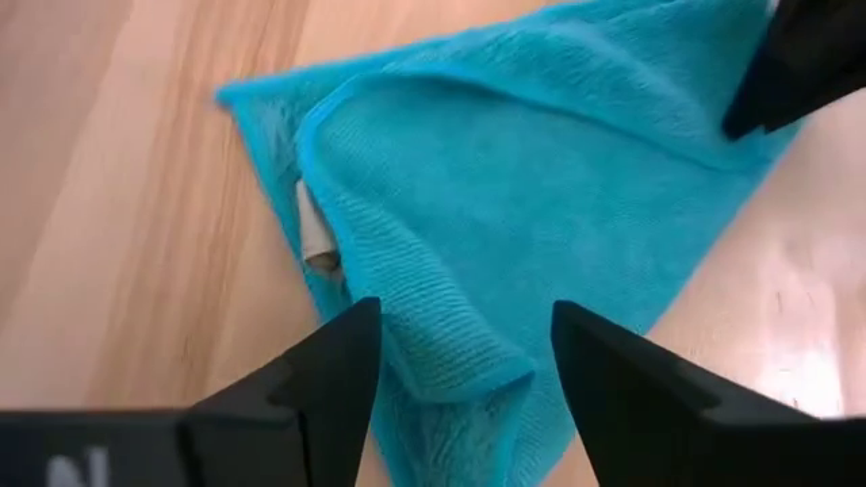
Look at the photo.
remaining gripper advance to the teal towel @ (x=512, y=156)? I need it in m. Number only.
0.067
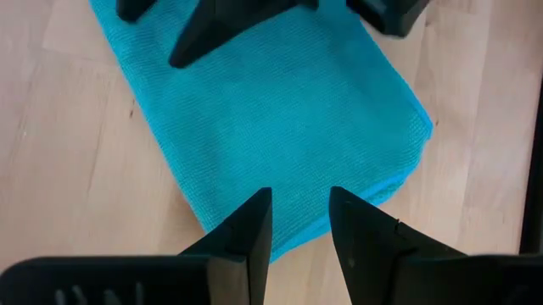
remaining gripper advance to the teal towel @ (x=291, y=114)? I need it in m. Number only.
0.074
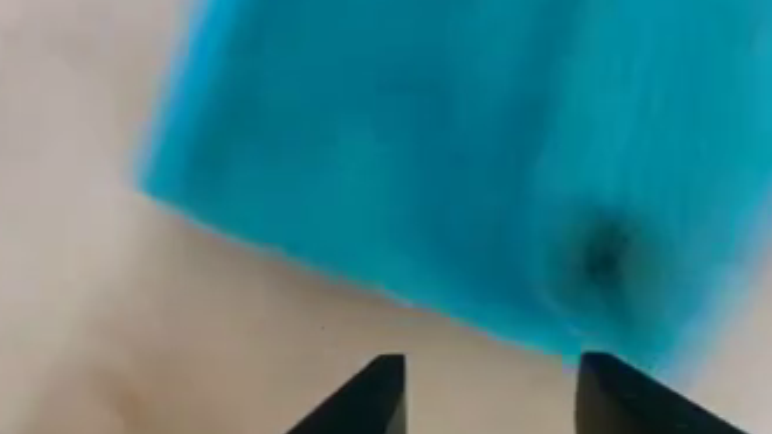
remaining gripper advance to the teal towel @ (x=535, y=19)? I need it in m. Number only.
0.039
